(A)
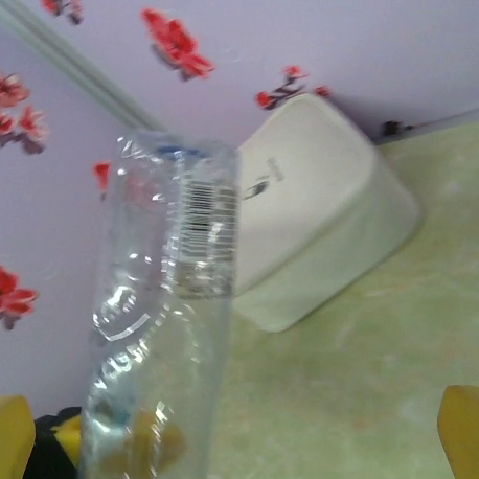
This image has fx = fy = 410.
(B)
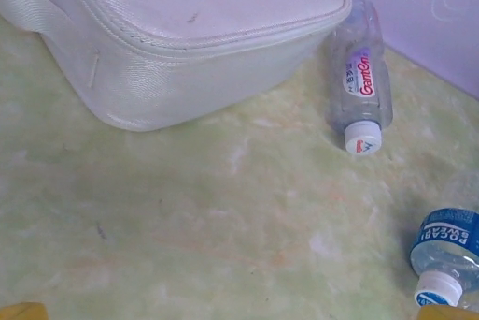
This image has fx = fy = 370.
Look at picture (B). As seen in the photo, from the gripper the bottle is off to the right.
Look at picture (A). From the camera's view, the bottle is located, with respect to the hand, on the left.
